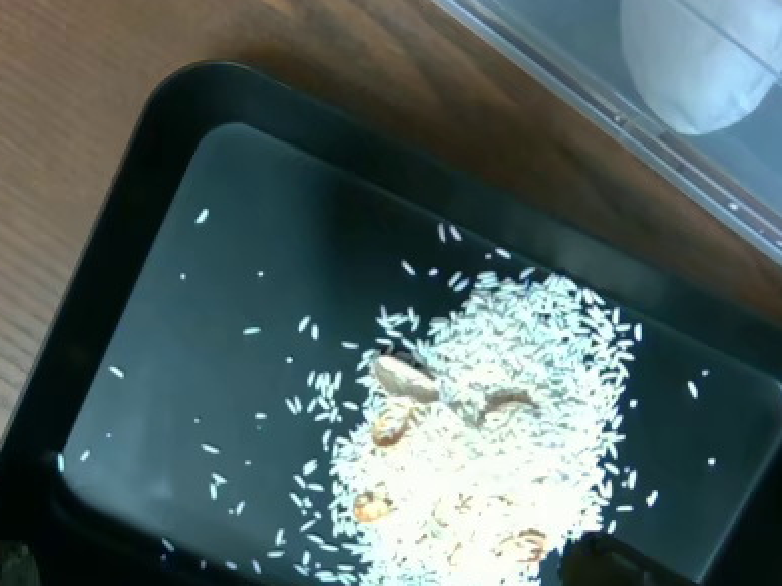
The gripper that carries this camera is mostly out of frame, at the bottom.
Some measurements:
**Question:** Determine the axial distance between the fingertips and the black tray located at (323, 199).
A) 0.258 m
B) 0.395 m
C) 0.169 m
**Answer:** C

